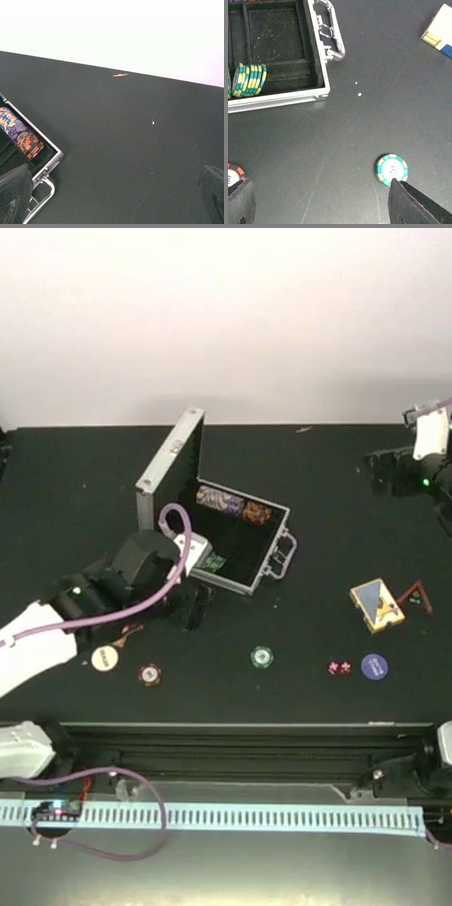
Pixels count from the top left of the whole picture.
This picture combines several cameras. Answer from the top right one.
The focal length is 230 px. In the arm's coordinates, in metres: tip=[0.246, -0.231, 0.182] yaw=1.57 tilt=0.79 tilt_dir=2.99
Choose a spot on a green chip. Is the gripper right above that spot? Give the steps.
Green chip: pixel (391, 168)
Going straight down, the gripper lands at: (300, 191)
Offset right in the picture ~ 0.111 m
Offset up in the picture ~ 0.027 m
Picture right, in the arm's axes = (cos(yaw), sin(yaw)) = (cos(1.57), sin(1.57)) = (0.001, 1.000)
Picture up, in the arm's axes = (-sin(yaw), cos(yaw)) = (-1.000, 0.001)
Move = offset right * picture right + offset up * picture up = 0.111 * (0.001, 1.000) + 0.027 * (-1.000, 0.001) = (-0.027, 0.111) m
New position = tip + move = (0.246, -0.231) + (-0.027, 0.111) = (0.219, -0.120) m
Distance to move = sqrt((-0.027)**2 + 0.111**2) = 0.114 m
Lined up (within 0.02 m)? 0.114 >= 0.02, so no
